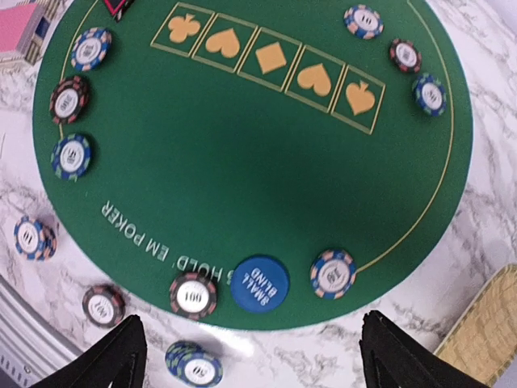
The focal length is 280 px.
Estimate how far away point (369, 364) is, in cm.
8.3
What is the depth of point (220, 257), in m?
0.225
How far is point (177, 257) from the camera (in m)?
0.222
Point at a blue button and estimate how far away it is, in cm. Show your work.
Position in the image: (259, 286)
Opposite edges: (230, 284), (288, 284)
Span in the image = 288 - 230 = 58 px
Real span ~ 4.8 cm
Depth = focal length * real span / span in the image = 280 * 4.8 / 58 = 23.2 cm
